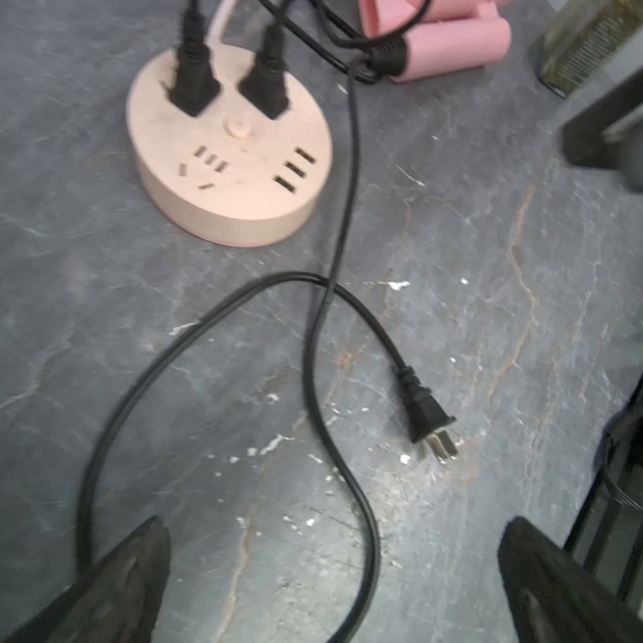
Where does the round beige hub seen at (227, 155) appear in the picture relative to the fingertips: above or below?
Above

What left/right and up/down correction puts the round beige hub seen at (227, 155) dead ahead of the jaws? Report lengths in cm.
6 to the left, 8 up

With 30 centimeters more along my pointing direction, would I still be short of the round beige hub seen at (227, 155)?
No

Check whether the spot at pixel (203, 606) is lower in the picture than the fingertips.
Yes

